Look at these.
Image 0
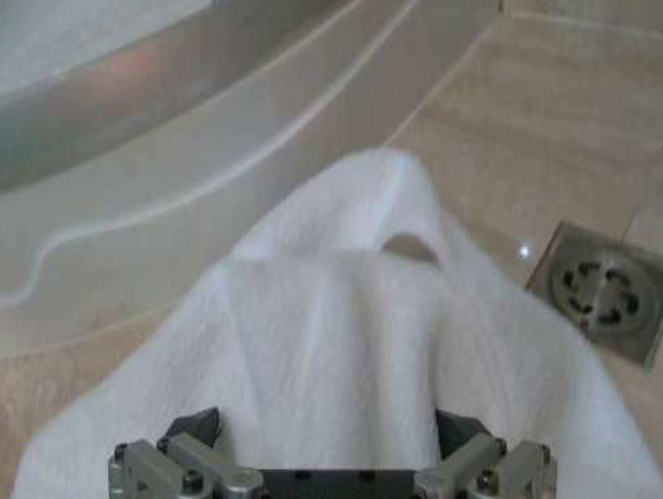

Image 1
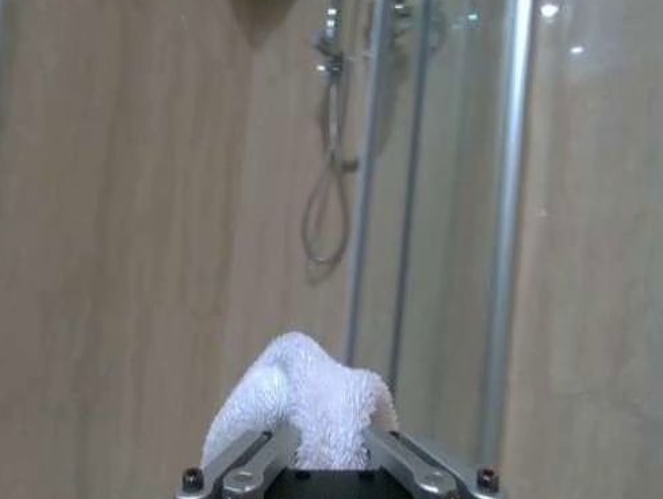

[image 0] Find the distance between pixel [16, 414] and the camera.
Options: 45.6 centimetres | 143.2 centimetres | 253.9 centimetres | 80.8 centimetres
45.6 centimetres
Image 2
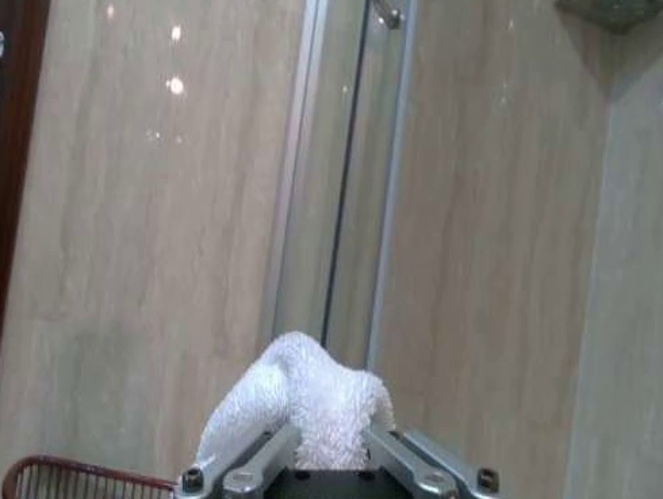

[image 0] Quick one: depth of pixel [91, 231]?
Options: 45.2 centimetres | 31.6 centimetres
45.2 centimetres
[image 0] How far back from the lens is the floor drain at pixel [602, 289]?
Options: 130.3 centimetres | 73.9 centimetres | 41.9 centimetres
41.9 centimetres
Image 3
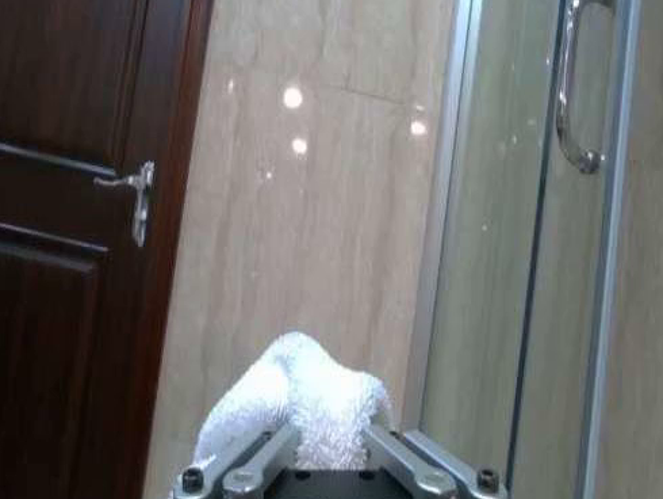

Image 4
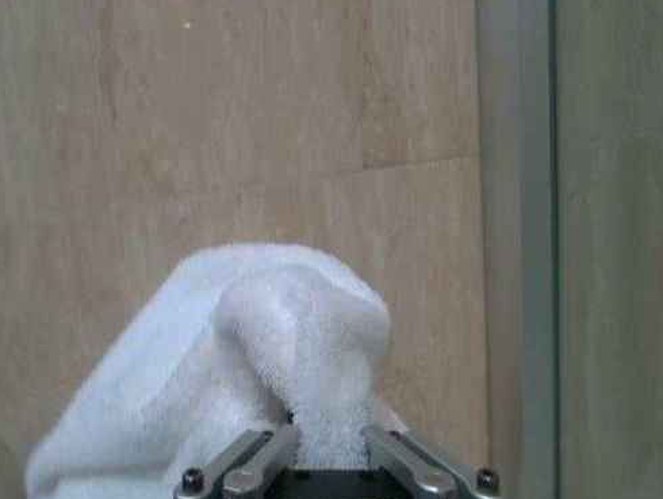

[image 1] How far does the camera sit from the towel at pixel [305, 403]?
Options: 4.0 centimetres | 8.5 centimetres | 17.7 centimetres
17.7 centimetres
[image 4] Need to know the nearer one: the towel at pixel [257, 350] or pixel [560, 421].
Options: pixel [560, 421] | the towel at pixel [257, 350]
the towel at pixel [257, 350]
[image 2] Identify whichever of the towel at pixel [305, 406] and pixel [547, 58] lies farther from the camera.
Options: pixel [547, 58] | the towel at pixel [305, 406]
pixel [547, 58]
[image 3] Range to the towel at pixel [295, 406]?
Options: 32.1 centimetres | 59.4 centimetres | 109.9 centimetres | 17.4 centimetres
17.4 centimetres
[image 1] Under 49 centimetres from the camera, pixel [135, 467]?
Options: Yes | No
No
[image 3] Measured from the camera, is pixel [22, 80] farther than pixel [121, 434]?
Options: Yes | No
Yes
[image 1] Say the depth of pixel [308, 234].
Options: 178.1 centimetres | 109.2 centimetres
109.2 centimetres
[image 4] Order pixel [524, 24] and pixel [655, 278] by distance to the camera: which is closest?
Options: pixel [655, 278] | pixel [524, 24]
pixel [524, 24]
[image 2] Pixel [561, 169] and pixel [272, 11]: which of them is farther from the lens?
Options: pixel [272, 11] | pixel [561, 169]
pixel [561, 169]
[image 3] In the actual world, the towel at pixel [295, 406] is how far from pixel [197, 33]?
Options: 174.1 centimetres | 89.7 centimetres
89.7 centimetres
